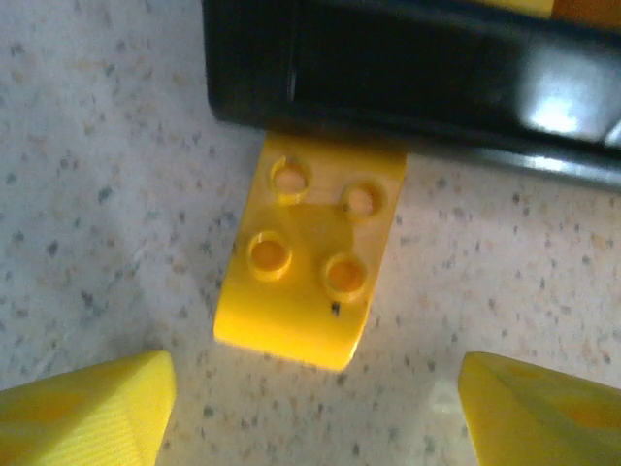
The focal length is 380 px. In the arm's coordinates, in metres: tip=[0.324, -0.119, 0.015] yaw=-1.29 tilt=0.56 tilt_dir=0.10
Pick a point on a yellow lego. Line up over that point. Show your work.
Yellow lego: pixel (306, 263)
Where the gripper would land: (313, 366)
Error right in the image ≈ -0.004 m
Error up in the image ≈ 0.027 m
Image right, in the arm's axes = (cos(yaw), sin(yaw)) = (cos(-1.29), sin(-1.29)) = (0.277, -0.961)
Image up, in the arm's axes = (-sin(yaw), cos(yaw)) = (0.961, 0.277)
Move = error right · image right + error up · image up = -0.004 · (0.277, -0.961) + 0.027 · (0.961, 0.277) = (0.025, 0.011) m
Target = tip + move = (0.324, -0.119) + (0.025, 0.011) = (0.349, -0.108) m
Distance to move = √(0.025² + 0.011²) = 0.027 m
Lined up already (within 0.02 m)? 0.027 ≥ 0.02, so no
